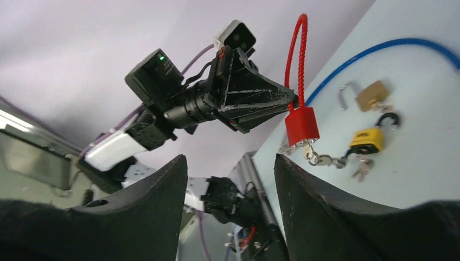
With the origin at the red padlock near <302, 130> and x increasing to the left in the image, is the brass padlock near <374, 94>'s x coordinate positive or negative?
negative

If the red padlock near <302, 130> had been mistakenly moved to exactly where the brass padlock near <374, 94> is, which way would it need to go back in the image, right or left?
left

